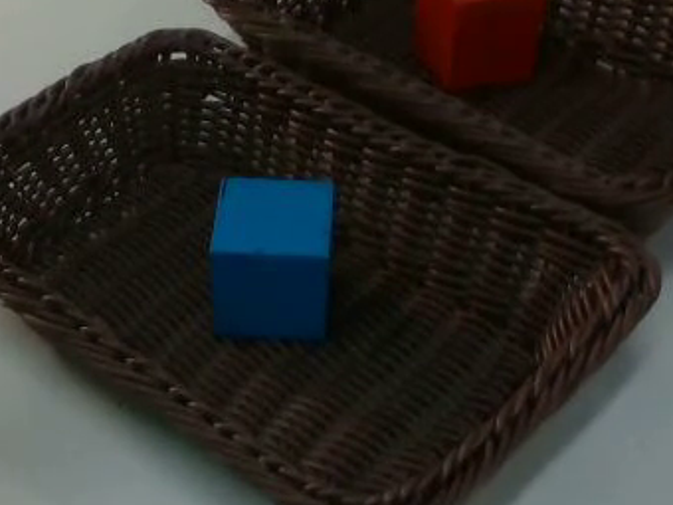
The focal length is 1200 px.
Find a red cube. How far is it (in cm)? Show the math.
Location: (480, 14)
Opposite edges: (416, 19), (545, 19)
Size in pixels = 545 − 416 = 129 px
Physical size ≈ 6.6 cm
Depth = focal length × physical size ÷ size in pixels = 1200 × 6.6 ÷ 129 = 61.4 cm
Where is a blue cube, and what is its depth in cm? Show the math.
Location: (272, 256)
Opposite edges: (266, 339), (275, 179)
Size in pixels = √((275 − 266)² + (339 − 179)²) = 160 px
Physical size ≈ 7.0 cm
Depth = focal length × physical size ÷ size in pixels = 1200 × 7.0 ÷ 160 = 52.5 cm
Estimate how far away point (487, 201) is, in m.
0.520
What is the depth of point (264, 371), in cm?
52.5
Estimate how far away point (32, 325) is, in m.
0.515
